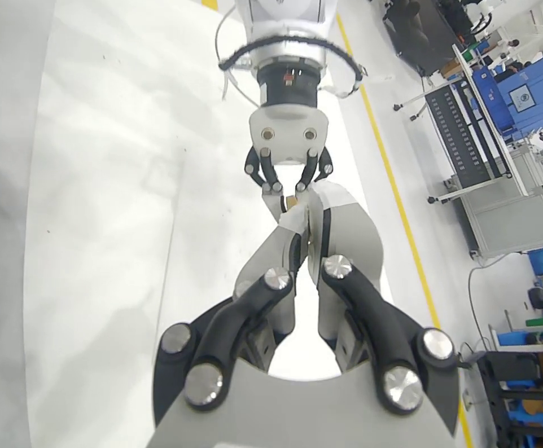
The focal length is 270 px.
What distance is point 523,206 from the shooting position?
7.634ft

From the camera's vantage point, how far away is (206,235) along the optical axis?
1.295 feet

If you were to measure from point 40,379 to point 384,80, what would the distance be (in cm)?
344.6

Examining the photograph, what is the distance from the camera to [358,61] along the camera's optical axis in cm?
257.7

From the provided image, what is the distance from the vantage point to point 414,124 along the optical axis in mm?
2951

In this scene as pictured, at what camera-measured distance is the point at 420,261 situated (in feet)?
6.76

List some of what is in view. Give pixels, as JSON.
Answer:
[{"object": "thin silvery metal key", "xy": [309, 240]}]

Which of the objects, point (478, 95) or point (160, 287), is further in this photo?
point (478, 95)

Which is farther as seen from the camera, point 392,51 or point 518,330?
point 392,51

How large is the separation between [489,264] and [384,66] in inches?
106.45

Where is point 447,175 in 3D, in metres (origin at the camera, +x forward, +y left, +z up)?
(3.072, -2.154, 0.593)

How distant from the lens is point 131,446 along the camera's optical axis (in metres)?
0.29

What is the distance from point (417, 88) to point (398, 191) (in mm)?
2377

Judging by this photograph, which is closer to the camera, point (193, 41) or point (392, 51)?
point (193, 41)

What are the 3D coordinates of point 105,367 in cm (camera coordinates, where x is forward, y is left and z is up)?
(29.6, 17.5, -15.2)

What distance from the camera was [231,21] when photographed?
54.0cm

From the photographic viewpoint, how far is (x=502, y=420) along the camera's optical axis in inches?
67.02

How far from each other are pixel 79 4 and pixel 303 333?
2.007 ft
